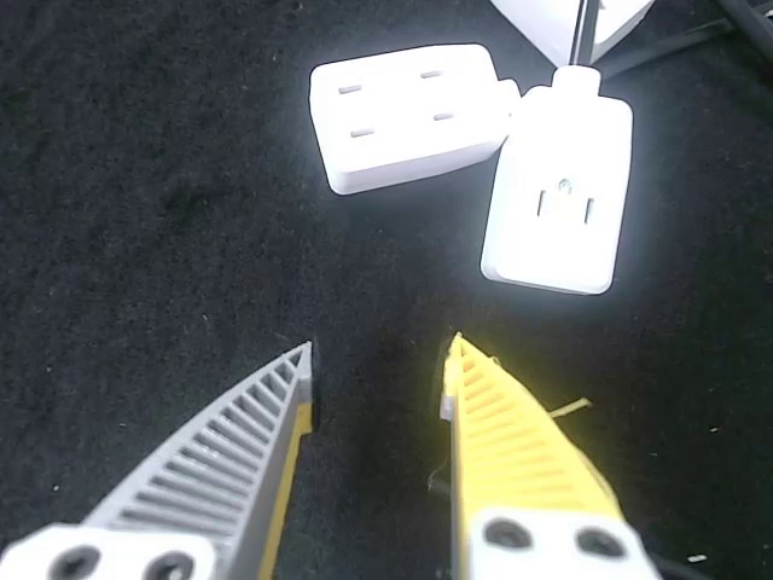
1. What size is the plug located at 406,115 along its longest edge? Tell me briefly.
In real life, the plug located at 406,115 is about 2.1 in long.
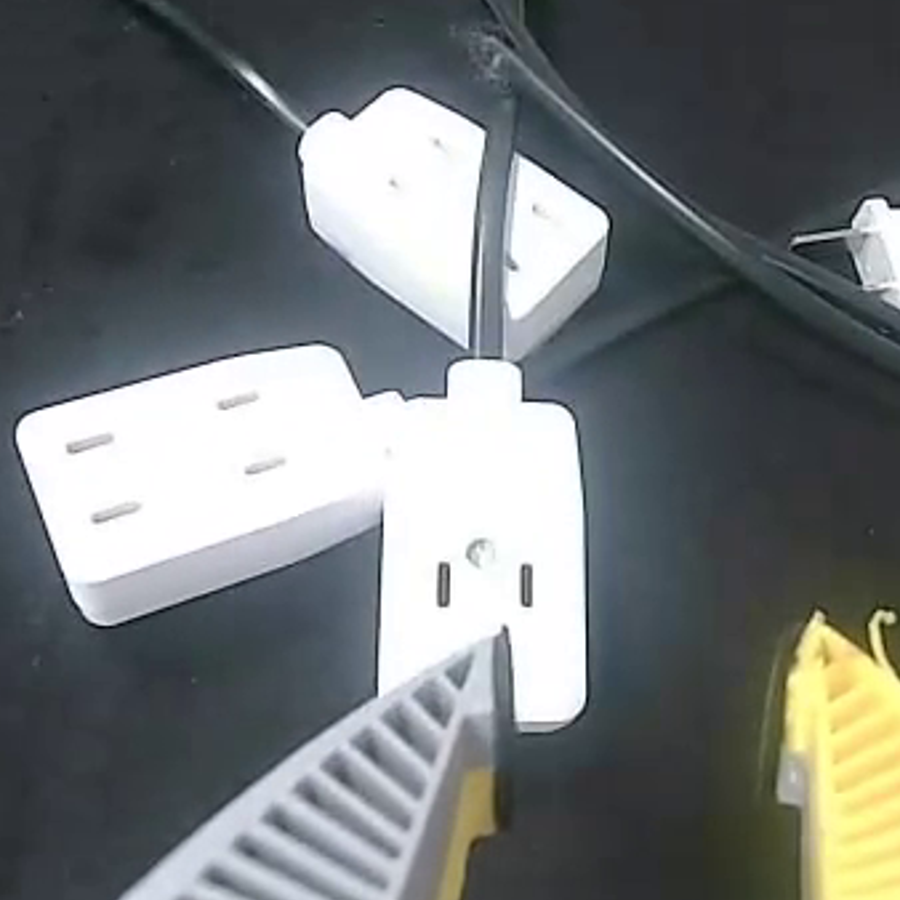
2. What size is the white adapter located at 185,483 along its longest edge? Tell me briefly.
In real life, the white adapter located at 185,483 is about 2.0 in long.
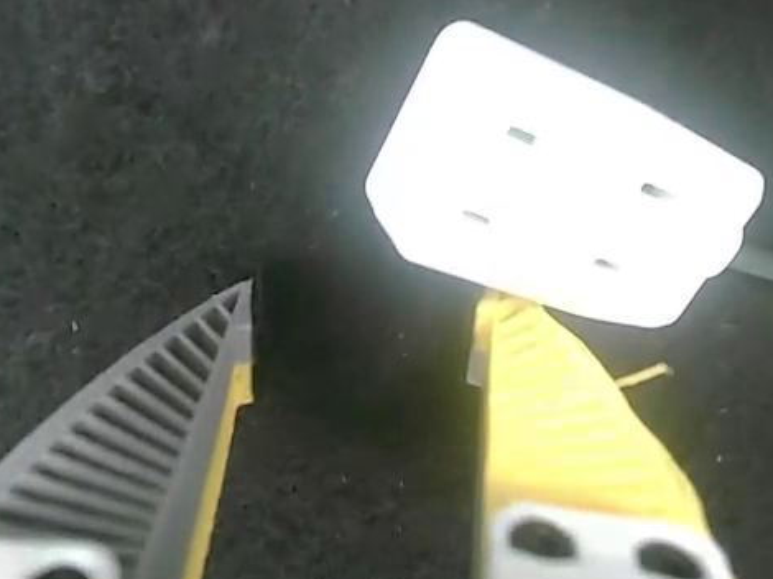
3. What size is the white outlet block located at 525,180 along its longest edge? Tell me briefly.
In real life, the white outlet block located at 525,180 is about 1.9 in long.
